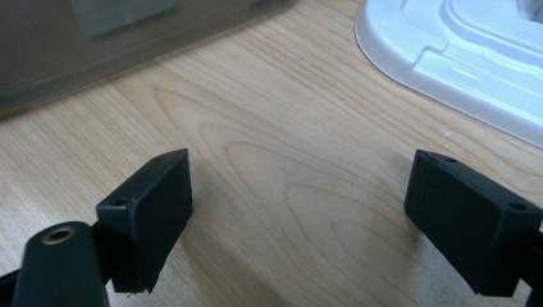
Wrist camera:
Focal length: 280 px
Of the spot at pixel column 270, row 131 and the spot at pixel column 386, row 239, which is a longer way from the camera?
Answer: the spot at pixel column 270, row 131
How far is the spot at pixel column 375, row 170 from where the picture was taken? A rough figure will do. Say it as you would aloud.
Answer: four inches
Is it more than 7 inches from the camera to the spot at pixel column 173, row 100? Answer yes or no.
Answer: no
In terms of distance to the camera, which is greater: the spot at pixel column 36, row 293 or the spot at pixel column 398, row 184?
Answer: the spot at pixel column 398, row 184
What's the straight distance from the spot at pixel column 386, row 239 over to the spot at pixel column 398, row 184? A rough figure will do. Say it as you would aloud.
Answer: one inch
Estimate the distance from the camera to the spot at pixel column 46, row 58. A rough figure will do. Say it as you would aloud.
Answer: five inches
